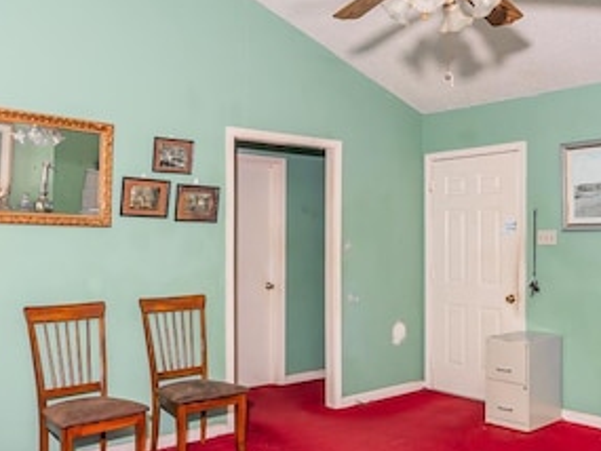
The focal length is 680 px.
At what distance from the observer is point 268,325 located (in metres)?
6.13

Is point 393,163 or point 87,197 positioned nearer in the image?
point 87,197

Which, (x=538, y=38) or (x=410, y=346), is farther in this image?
(x=410, y=346)

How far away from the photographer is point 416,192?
570 cm

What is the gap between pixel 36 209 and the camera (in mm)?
3858

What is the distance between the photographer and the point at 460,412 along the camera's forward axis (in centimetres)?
493

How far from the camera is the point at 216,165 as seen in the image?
178 inches

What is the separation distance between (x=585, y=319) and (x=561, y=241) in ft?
1.90

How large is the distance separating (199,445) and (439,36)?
10.3 feet

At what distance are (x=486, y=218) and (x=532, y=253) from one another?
0.51 m

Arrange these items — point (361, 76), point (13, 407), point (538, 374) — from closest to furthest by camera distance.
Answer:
point (13, 407)
point (538, 374)
point (361, 76)

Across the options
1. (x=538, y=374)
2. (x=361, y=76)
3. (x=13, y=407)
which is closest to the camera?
(x=13, y=407)

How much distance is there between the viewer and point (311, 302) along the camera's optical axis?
20.7 feet

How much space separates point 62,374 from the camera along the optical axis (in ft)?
12.5

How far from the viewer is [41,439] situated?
3718mm

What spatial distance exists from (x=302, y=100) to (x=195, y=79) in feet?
2.80

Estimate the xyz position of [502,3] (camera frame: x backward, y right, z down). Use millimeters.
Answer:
(-2600, 781, -847)

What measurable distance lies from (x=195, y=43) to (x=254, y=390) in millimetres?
2974

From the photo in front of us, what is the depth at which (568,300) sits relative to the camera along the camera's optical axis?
15.3 feet

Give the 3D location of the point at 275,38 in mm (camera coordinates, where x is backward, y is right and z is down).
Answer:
(-4816, -154, -1271)

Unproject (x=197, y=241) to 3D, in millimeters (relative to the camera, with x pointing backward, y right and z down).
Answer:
(-4437, -644, 111)

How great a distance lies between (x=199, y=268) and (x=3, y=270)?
115 cm

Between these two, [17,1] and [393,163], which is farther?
[393,163]
